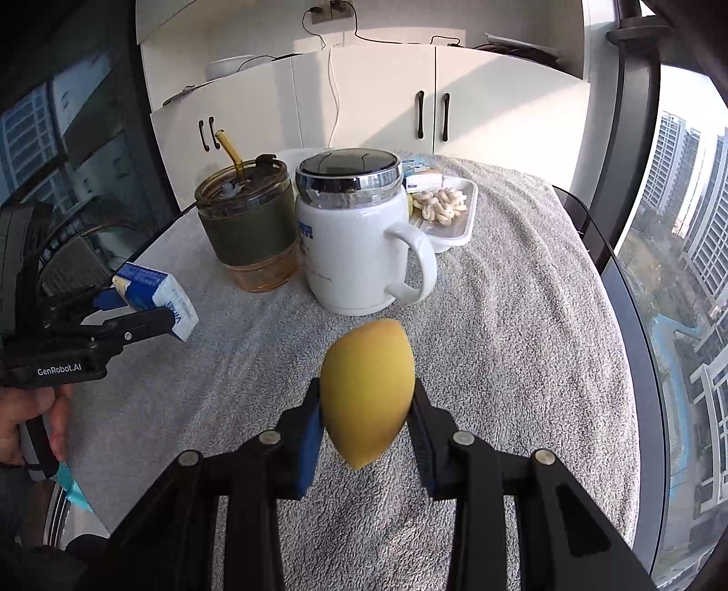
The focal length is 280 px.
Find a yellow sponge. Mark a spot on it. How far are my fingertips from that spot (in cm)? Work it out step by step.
Where the fingertips would meet: at (367, 392), depth ≈ 12.9 cm
Yellow sponge: at (367, 370), depth ≈ 9.6 cm
Forward = object depth - fingertip depth = 9.6 - 12.9 = -3.3 cm
Right of the fingertips ≈ 0.0 cm
Down from the fingertips ≈ -1.7 cm
Straight-line distance = √(forward² + right² + down²) = √((-3.3)² + 0.0² + (-1.7)²) = 3.7 cm
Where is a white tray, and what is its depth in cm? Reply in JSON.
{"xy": [463, 230], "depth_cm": 26.6}
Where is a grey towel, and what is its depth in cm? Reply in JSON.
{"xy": [517, 341], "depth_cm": 21.0}
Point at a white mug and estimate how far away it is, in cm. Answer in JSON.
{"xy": [352, 251], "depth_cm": 18.6}
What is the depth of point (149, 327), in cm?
14.2
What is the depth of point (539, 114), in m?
0.430
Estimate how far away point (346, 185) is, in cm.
15.7
